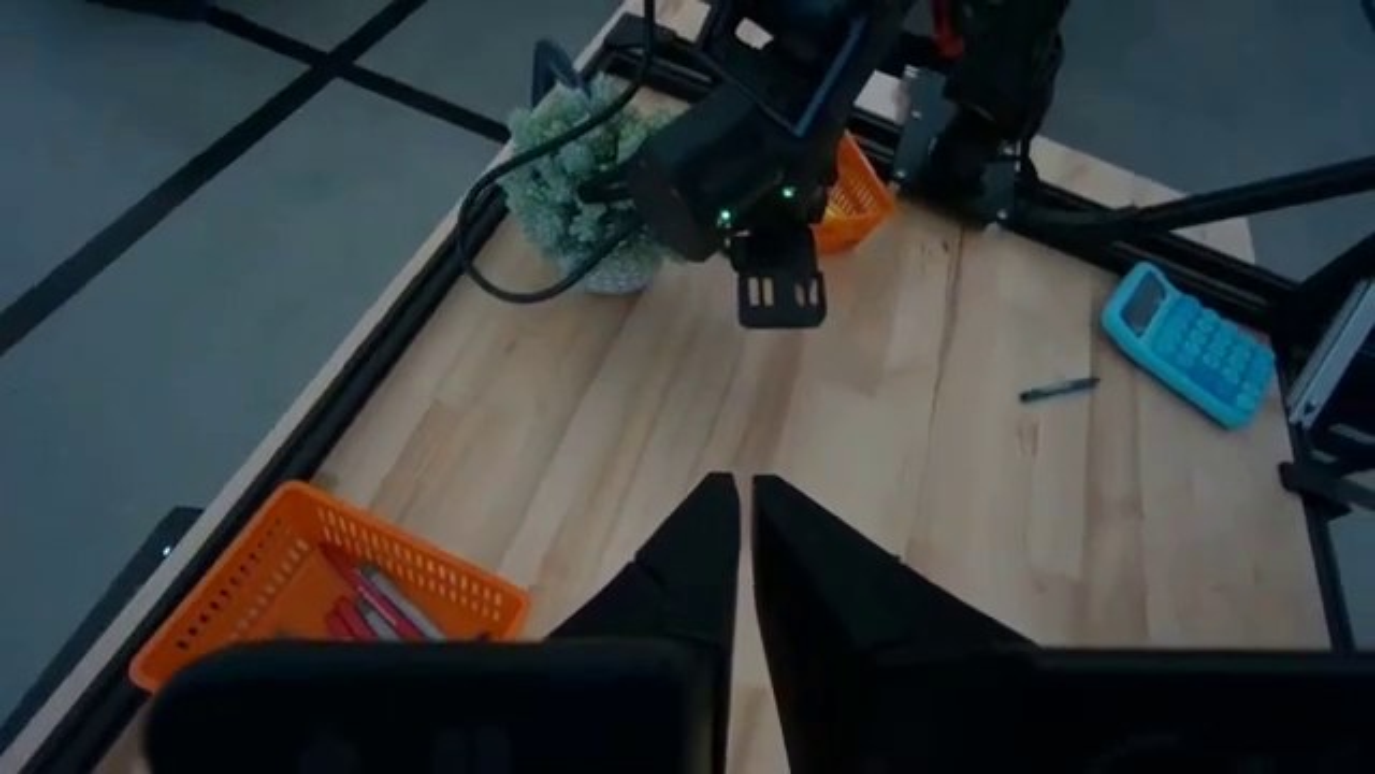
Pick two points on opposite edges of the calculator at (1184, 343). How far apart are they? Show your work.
Actual size ≈ 15.7 cm
Opposite edges: (1113, 293), (1262, 398)
Apparent size = √((1262 − 1113)² + (398 − 293)²) = 182 px
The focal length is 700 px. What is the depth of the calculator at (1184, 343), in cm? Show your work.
Depth = focal length × actual size ÷ apparent size = 700 × 15.7 ÷ 182 = 60.4 cm
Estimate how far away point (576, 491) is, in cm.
47.1
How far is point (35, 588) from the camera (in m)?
1.067
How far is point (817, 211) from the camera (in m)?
0.449
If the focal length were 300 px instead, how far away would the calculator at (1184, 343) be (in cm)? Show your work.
Depth = focal length × actual size ÷ apparent size = 300 × 15.7 ÷ 182 = 25.9 cm
